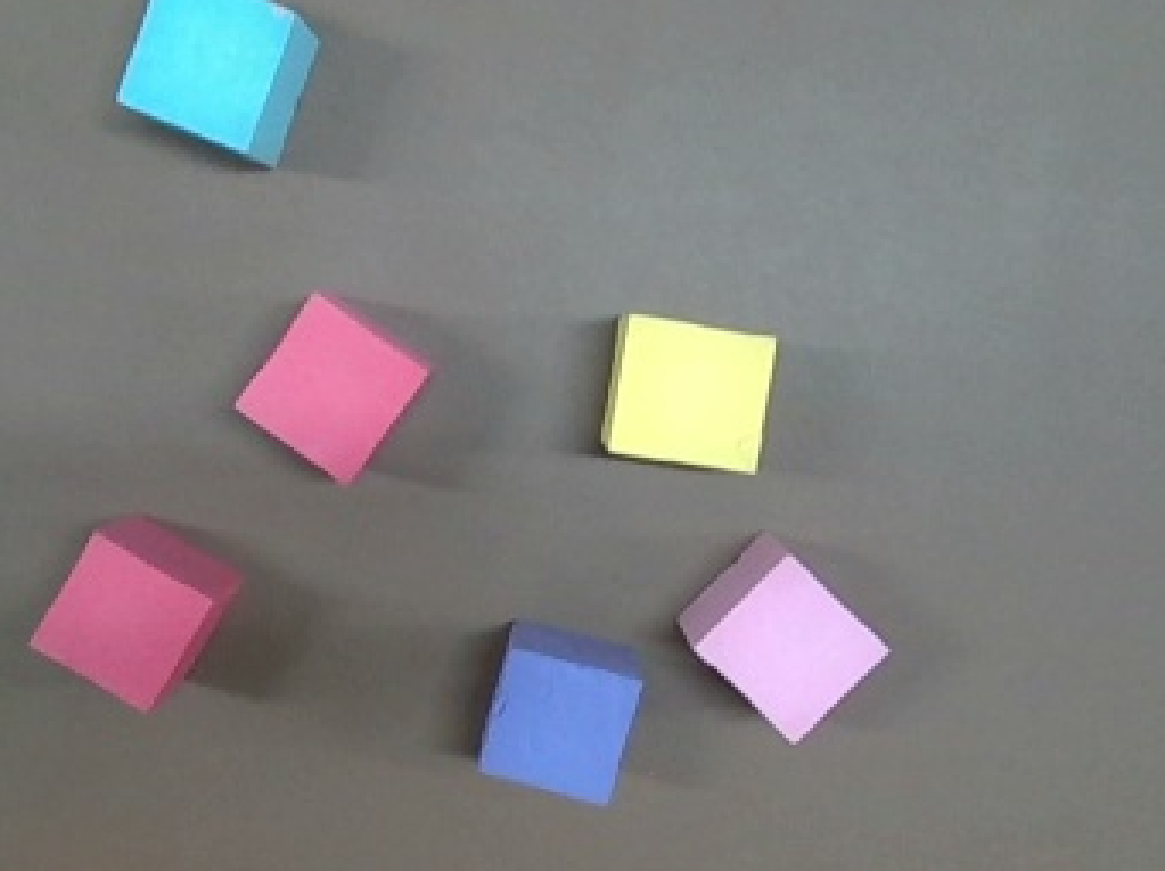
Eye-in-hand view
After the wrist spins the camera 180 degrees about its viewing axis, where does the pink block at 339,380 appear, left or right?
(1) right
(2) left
(1) right
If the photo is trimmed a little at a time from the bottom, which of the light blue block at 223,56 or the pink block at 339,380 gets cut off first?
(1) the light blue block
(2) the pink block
(2) the pink block
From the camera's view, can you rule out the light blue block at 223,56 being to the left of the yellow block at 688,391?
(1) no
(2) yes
(1) no
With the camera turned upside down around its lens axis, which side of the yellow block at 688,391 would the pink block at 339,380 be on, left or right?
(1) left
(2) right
(2) right
